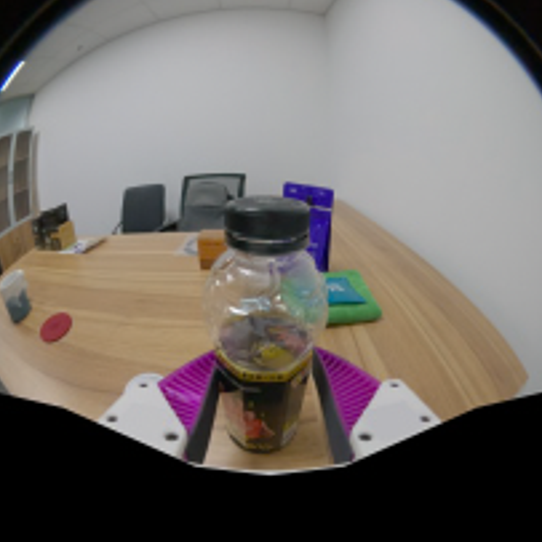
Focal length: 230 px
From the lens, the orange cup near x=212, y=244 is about 1.7 ft away.
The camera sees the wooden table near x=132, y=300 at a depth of 1.3 ft.
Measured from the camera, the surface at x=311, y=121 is 5.0 ft away.
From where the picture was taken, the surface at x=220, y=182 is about 4.2 ft away.
